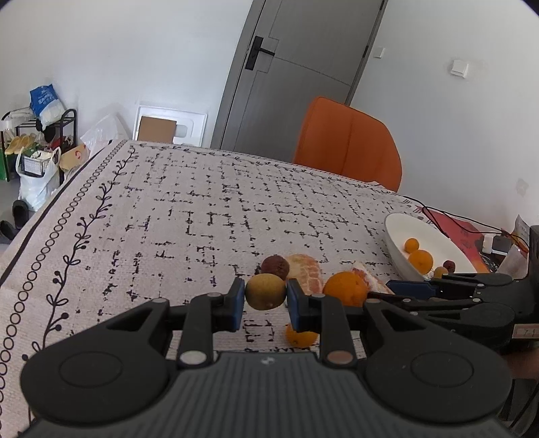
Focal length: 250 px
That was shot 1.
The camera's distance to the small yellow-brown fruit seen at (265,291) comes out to 0.138 m.
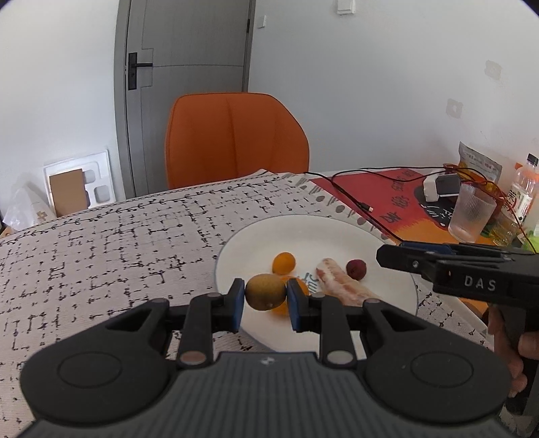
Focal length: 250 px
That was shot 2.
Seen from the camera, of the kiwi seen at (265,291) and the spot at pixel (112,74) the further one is the spot at pixel (112,74).
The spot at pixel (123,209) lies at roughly 0.367 m from the camera.
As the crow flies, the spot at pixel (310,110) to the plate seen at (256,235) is 1.057 m.
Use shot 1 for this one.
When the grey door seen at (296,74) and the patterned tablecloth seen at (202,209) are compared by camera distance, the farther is the grey door.
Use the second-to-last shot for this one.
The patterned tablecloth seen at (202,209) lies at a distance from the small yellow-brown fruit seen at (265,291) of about 0.175 m.
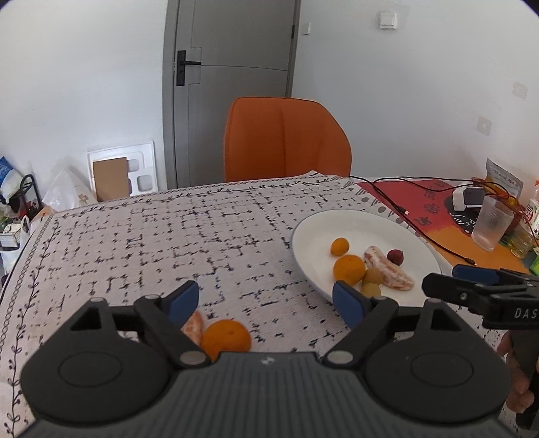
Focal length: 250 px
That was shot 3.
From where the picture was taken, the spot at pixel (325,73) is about 1.258 m away.
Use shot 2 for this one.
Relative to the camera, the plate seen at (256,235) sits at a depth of 0.291 m.
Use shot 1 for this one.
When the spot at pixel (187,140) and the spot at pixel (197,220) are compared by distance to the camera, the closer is the spot at pixel (197,220).
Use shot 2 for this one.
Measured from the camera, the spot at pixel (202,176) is 0.659 m away.
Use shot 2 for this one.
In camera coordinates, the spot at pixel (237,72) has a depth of 1.471 m.
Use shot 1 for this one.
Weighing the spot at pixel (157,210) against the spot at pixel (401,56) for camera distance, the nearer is the spot at pixel (157,210).
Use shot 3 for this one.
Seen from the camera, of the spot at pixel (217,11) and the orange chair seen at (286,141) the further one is the spot at pixel (217,11).
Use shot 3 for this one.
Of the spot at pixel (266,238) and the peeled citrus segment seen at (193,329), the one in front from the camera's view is the peeled citrus segment seen at (193,329).
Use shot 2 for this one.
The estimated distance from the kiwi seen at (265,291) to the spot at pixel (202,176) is 0.576 m.
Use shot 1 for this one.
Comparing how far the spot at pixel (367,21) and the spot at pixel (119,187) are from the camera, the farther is the spot at pixel (367,21).
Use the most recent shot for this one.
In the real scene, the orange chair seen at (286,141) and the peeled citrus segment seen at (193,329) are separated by 0.733 m, point to point.
